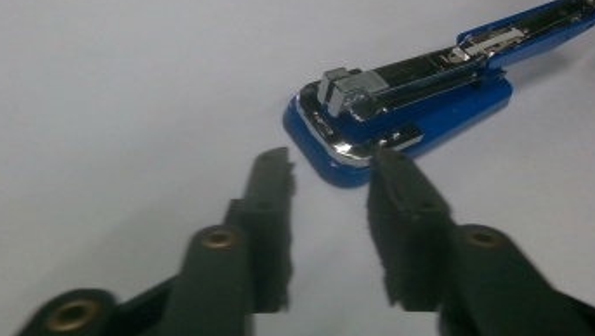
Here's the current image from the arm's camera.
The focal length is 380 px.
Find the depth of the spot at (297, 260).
It's 0.152 metres away.
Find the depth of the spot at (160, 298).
It's 0.068 metres away.
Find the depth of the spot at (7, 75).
It's 0.190 metres away.
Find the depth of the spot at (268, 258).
It's 0.080 metres away.
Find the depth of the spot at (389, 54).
It's 0.242 metres away.
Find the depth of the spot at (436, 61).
It's 0.192 metres away.
